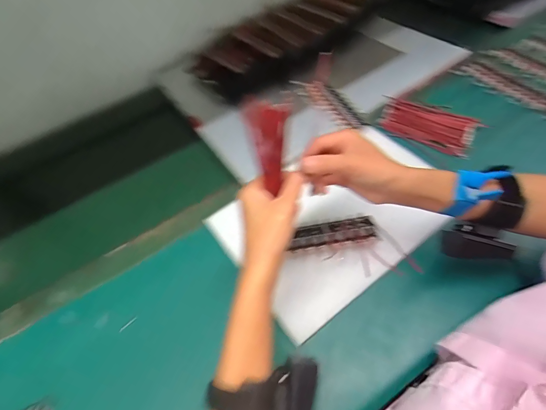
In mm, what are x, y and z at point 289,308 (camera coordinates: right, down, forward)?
(19, 121, 358)

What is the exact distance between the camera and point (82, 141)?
23.94 inches

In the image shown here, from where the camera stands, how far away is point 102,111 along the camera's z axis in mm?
604

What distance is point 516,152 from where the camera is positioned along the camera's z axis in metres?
0.467

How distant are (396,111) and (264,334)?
0.449 m

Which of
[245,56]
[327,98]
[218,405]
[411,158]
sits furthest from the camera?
[245,56]

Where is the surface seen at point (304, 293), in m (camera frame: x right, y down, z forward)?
(0.038, 0.105, 0.364)

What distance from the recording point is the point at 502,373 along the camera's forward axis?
220 mm

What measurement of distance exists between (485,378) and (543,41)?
0.722 meters

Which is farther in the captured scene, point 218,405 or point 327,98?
point 327,98

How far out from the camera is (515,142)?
0.476 m

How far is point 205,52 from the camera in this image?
655 mm

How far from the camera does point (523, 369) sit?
0.702 feet

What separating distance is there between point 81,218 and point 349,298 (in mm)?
559

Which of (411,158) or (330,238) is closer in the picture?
(330,238)

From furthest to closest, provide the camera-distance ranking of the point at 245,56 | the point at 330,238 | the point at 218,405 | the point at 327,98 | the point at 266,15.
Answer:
the point at 266,15
the point at 245,56
the point at 327,98
the point at 330,238
the point at 218,405

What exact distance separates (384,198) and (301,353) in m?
0.192

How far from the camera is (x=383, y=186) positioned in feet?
0.976

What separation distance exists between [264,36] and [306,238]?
483mm

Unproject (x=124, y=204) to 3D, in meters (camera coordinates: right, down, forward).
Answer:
(-0.316, -0.002, 0.650)

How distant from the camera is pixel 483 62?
584 millimetres

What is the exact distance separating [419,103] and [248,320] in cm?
50.1

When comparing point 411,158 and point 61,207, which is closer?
point 411,158
